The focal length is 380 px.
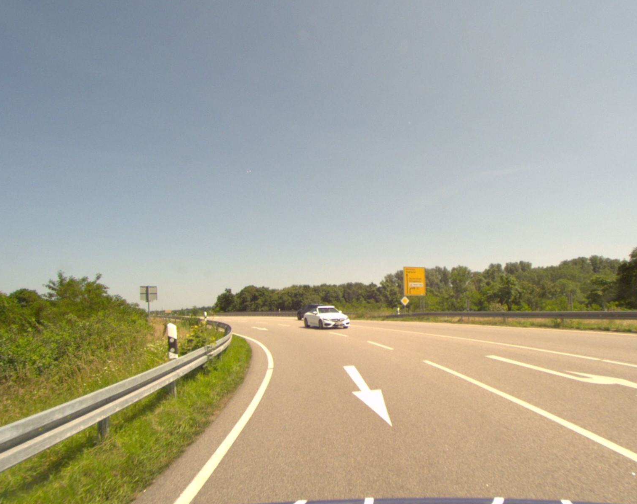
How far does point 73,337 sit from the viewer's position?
1119cm

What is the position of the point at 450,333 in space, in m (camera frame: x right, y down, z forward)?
(6.40, 3.85, 17.32)

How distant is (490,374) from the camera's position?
741cm

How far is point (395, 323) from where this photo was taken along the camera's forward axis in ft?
90.4

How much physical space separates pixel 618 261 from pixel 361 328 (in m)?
24.1

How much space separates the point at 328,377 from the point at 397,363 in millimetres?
2196

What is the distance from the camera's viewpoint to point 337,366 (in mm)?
9768

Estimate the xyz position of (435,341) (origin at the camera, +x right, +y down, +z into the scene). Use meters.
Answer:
(4.74, 3.51, 14.38)

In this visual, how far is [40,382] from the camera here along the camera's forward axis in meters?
8.33

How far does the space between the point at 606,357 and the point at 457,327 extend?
40.5ft

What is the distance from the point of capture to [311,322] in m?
25.2

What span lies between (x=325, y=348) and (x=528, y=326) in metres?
9.91

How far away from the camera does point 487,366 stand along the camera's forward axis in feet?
27.3

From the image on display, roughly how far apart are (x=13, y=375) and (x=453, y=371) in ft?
29.3

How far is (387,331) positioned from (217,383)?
1408 centimetres

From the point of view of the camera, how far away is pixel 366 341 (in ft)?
50.6

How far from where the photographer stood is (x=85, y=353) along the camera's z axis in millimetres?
10084

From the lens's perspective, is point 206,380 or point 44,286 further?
point 44,286

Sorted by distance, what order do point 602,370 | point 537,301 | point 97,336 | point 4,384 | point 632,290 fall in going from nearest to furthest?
point 602,370, point 4,384, point 97,336, point 632,290, point 537,301

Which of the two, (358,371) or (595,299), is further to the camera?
(595,299)

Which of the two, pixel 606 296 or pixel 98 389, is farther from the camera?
pixel 606 296

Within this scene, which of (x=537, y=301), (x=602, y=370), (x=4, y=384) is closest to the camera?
(x=602, y=370)

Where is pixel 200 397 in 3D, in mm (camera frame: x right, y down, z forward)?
(-1975, 2506, 6652)
